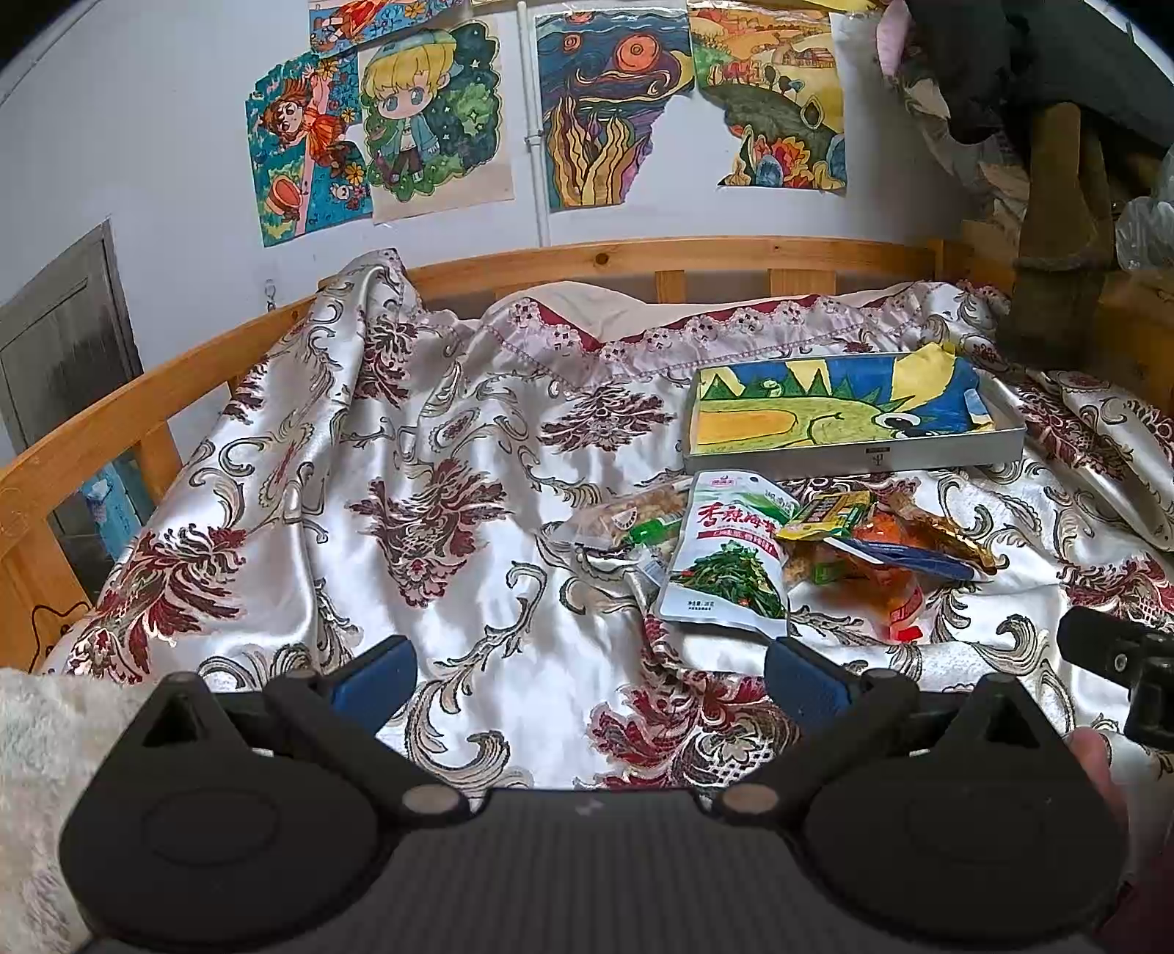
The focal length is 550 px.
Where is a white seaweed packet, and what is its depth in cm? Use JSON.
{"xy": [727, 564], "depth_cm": 35.5}
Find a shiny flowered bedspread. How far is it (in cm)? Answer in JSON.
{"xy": [336, 481], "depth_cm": 45.7}
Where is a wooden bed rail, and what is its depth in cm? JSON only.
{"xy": [797, 263], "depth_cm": 79.3}
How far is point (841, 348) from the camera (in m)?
0.699
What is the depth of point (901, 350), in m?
0.667
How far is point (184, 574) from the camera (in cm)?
27.4
